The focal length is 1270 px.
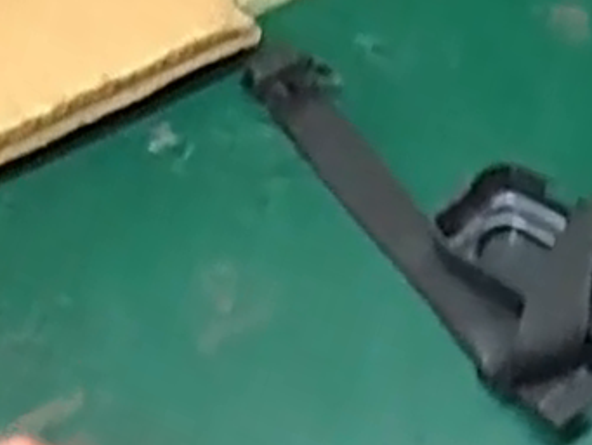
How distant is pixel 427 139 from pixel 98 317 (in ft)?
0.540

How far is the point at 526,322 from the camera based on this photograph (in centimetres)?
45.8

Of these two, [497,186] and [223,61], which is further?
[223,61]

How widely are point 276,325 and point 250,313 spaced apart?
0.013 metres

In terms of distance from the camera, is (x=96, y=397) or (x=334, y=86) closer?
(x=96, y=397)

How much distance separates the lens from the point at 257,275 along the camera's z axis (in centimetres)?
53.1

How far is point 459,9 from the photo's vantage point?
2.023 ft

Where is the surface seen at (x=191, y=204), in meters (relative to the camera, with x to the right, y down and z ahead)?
(-0.045, -0.008, 0.556)

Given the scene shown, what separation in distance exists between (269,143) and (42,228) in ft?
0.351

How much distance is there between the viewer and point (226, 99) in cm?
58.9

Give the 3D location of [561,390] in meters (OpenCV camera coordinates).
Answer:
(0.097, 0.061, 0.461)

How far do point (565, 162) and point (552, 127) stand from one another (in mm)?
20

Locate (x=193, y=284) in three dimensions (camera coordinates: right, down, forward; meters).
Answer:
(-0.043, 0.026, 0.530)

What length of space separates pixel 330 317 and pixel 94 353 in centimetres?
9.6

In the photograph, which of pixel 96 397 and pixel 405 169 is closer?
pixel 96 397

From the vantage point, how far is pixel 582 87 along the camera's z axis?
23.01 inches

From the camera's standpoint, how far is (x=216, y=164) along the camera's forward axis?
569mm

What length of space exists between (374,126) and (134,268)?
0.125 meters

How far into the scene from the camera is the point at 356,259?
528mm

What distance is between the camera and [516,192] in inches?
20.50

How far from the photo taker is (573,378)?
0.463m
